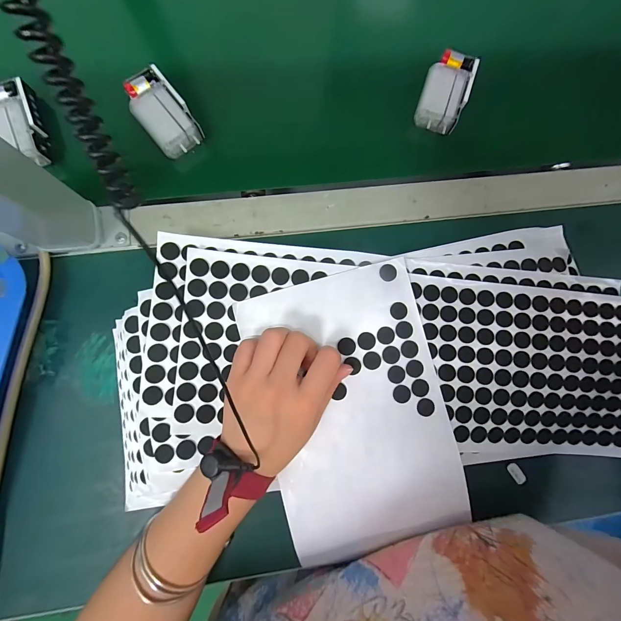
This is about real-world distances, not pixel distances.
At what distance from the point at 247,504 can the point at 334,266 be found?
7.77 inches

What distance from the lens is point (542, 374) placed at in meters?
0.264

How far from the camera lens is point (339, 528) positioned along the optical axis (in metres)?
0.244

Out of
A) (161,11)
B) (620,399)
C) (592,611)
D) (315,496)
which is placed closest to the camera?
(592,611)

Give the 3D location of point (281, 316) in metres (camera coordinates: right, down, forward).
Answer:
(-0.024, 0.005, 0.251)

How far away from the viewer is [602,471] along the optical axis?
0.930 ft

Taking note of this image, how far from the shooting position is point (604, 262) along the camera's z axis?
0.353 metres

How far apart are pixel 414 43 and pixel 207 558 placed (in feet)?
2.863

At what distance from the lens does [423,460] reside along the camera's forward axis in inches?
9.80

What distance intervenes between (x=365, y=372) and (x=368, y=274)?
0.269ft

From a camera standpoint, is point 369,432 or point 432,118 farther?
point 432,118

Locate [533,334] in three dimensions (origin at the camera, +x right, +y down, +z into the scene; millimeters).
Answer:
(197, 21, 265)

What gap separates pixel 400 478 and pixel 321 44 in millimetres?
827

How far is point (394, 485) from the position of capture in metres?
0.246

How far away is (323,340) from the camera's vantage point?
0.251 metres

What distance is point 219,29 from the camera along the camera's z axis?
621mm

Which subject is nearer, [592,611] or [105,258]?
[592,611]

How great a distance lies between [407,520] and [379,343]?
5.81 inches

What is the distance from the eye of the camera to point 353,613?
198 mm

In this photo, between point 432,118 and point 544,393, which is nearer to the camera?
point 544,393

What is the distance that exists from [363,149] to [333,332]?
2.162 feet

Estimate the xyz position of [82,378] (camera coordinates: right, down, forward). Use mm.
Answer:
(-200, 59, 263)

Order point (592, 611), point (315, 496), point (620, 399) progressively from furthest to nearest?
point (620, 399) → point (315, 496) → point (592, 611)
